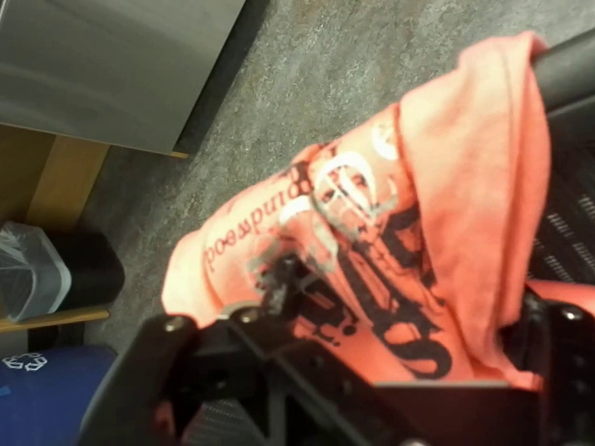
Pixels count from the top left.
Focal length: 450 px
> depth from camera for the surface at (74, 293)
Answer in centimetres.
195.2 cm
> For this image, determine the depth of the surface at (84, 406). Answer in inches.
72.4 in
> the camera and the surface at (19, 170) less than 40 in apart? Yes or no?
no
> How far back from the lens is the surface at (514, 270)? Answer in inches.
4.9 in
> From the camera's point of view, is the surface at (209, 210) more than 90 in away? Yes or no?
no
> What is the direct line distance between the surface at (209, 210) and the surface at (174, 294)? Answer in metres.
1.536 m
